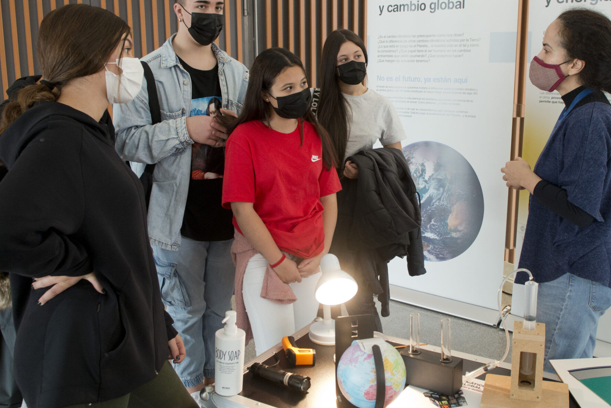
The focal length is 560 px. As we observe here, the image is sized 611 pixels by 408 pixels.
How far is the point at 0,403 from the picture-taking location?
1.75 metres

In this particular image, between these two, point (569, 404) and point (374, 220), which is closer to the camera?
point (569, 404)

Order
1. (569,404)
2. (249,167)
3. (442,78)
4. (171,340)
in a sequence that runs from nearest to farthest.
1. (569,404)
2. (171,340)
3. (249,167)
4. (442,78)

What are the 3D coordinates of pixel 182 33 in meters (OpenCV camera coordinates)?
(-0.50, -0.70, 2.32)

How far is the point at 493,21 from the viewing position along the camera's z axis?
3351 millimetres

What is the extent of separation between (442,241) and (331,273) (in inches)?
90.2

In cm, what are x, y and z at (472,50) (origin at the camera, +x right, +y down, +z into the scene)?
(106, -97, 347)

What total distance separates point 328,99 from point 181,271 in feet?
3.20

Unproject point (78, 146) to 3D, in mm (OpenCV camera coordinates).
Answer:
(-502, -129, 1289)

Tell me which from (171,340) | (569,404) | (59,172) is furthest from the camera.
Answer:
(171,340)

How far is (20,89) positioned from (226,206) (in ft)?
3.34

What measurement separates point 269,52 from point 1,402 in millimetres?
1437

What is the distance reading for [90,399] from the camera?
4.44 feet

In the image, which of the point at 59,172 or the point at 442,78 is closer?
the point at 59,172

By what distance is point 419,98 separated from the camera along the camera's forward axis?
376 centimetres

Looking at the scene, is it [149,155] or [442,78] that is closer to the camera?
[149,155]

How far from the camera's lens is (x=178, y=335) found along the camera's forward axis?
5.91ft

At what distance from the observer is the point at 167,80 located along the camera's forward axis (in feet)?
7.50

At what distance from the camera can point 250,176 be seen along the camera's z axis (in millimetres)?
2120

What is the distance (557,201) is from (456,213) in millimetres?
1881

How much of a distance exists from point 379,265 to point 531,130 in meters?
1.42

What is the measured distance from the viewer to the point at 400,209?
248 centimetres

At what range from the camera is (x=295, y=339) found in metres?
1.99
